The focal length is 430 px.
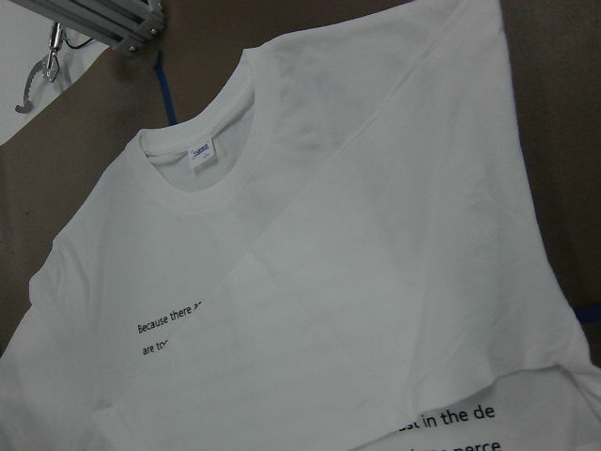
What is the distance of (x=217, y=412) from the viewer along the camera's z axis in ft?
1.312

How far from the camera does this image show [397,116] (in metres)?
0.328

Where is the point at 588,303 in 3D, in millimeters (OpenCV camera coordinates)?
(175, 49, 264)

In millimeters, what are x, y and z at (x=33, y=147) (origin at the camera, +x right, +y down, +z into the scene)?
(-354, -102, 571)

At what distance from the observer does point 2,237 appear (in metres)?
0.600

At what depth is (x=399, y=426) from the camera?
1.030ft

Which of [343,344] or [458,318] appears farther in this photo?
[343,344]

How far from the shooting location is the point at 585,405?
25.8 cm

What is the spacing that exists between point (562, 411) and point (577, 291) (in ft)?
0.241

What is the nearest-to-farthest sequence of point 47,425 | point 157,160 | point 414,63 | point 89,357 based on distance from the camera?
point 414,63 < point 157,160 < point 89,357 < point 47,425

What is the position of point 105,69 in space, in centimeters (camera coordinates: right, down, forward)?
(-22.7, -17.9, 50.2)

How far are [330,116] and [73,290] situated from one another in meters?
0.373

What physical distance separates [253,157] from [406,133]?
0.141 metres

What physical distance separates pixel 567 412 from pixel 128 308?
0.404m

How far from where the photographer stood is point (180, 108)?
0.441 m

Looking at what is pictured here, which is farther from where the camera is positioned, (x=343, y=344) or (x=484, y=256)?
(x=343, y=344)

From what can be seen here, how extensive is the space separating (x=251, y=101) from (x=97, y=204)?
0.765ft

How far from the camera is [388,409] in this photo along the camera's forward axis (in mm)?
318

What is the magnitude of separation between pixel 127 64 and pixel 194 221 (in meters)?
0.205

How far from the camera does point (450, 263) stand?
297 mm

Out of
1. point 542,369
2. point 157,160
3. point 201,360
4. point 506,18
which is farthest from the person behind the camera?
point 157,160

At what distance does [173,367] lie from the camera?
1.408 feet
